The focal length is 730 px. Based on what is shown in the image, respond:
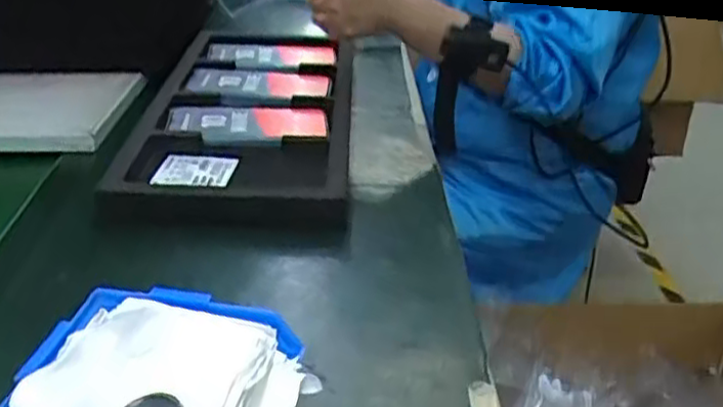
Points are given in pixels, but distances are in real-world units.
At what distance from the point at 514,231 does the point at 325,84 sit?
0.347 metres

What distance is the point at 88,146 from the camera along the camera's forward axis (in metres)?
0.800

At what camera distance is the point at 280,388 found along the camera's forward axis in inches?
16.72

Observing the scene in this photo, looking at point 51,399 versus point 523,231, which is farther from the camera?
point 523,231

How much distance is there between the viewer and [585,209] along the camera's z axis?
3.478 ft

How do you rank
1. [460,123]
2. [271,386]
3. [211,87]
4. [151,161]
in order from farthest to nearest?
[460,123], [211,87], [151,161], [271,386]

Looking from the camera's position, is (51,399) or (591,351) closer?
(51,399)

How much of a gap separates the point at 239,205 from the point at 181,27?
44.5 centimetres

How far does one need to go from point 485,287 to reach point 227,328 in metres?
0.633

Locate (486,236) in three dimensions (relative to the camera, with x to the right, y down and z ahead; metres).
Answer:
(0.183, 0.049, 1.064)

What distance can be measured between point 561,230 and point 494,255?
11.2 cm

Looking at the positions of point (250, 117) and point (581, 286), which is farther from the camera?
point (581, 286)

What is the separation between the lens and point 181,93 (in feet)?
3.138

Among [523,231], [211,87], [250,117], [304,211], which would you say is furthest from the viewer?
[523,231]

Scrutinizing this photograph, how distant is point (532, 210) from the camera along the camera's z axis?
1061 mm

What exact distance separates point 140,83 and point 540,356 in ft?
2.048

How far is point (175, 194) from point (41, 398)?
1.011 ft

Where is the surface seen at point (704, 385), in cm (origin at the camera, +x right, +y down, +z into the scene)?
(42.5, 22.6, 90.6)

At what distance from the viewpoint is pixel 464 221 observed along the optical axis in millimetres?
1090

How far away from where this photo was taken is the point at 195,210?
2.136 feet

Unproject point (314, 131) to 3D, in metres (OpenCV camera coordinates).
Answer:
(-0.054, -0.084, 0.845)

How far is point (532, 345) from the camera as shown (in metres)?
0.911

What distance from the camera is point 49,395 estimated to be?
37.6 centimetres
